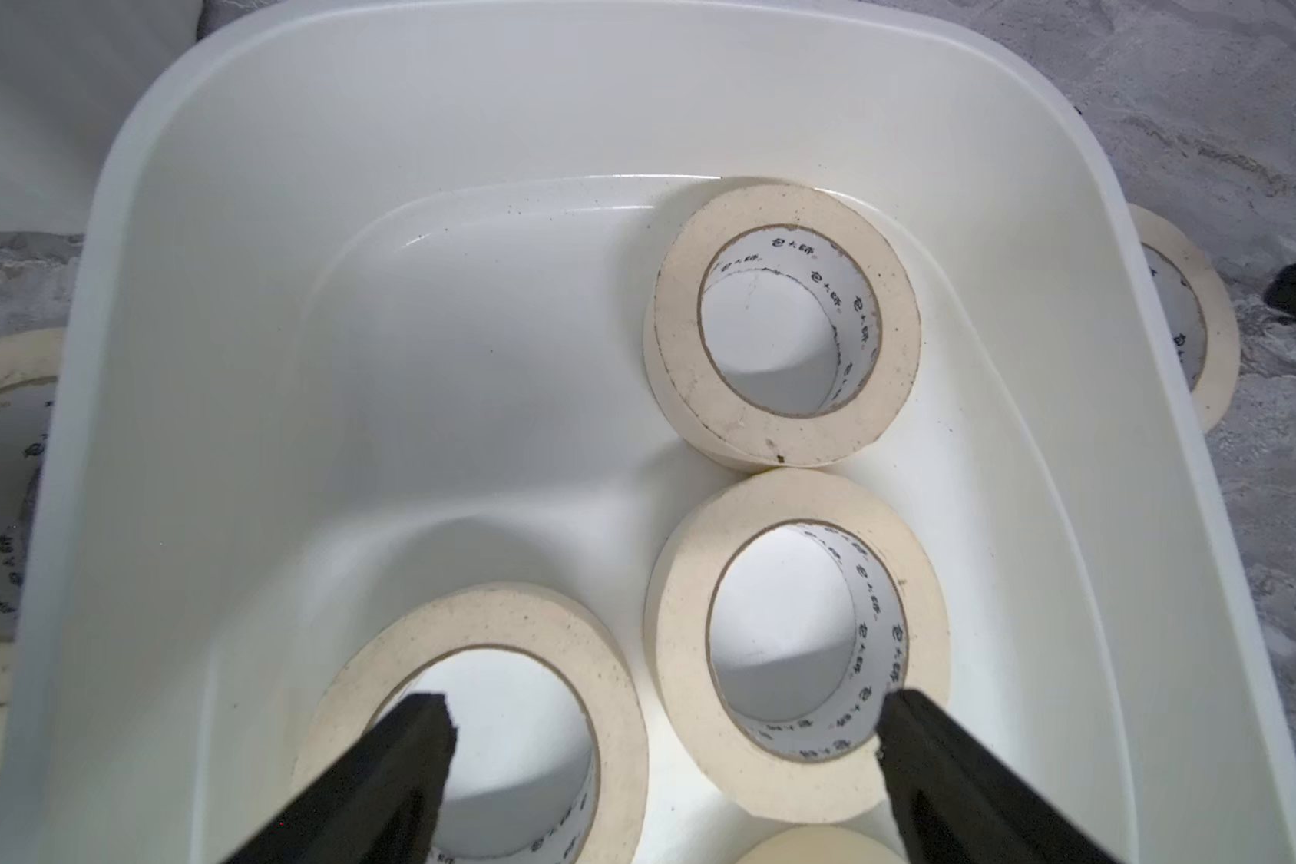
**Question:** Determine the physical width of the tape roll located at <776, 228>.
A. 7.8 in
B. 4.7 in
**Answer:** B. 4.7 in

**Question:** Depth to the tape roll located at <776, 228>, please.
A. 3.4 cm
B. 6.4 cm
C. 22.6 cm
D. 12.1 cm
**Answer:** C. 22.6 cm

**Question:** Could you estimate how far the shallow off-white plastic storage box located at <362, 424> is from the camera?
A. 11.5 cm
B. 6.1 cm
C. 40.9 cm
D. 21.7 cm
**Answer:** D. 21.7 cm

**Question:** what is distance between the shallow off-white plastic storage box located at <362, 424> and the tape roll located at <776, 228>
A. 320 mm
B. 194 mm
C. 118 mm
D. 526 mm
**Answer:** B. 194 mm

